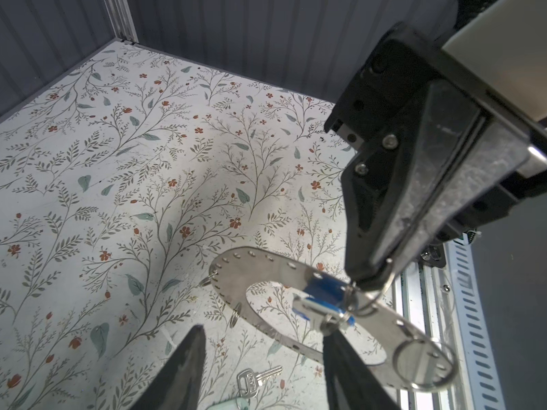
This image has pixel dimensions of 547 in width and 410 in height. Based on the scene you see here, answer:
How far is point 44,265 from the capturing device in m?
0.28

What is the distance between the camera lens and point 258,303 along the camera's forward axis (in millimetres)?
303

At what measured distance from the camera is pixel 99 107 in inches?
17.38

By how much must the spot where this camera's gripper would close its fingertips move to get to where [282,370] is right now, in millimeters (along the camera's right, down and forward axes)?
(16, 130, 176)

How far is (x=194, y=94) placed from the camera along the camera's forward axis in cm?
50.5

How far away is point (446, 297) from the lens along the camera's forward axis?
13.83 inches

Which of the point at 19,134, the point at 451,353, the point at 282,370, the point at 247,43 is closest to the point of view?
the point at 282,370

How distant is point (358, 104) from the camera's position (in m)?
0.13

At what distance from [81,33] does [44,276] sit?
0.55 m

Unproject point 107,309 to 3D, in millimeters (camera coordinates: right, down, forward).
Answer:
(-202, 119, 270)

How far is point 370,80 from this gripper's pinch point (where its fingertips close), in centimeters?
12.1

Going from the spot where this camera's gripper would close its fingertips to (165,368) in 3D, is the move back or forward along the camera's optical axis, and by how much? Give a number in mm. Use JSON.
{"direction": "back", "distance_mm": 25}

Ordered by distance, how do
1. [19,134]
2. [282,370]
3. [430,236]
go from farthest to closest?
[19,134], [282,370], [430,236]

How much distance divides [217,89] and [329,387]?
56.2cm

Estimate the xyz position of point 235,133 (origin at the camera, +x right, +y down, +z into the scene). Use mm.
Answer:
(-78, -135, 464)

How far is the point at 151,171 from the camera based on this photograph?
15.07 inches

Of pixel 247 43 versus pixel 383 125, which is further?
pixel 247 43

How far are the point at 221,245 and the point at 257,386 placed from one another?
0.544 ft

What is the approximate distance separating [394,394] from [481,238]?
0.991ft

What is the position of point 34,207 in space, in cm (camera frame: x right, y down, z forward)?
(-34.8, 0.3, 31.8)

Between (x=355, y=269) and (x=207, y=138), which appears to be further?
(x=207, y=138)

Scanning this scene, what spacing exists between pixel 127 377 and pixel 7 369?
0.12 meters

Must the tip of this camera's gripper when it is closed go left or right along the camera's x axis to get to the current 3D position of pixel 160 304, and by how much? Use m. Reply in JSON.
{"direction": "left", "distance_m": 0.137}

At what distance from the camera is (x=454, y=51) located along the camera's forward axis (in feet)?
0.36

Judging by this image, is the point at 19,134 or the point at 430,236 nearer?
the point at 430,236

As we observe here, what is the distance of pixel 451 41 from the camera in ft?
0.36

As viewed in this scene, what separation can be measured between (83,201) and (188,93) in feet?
0.98
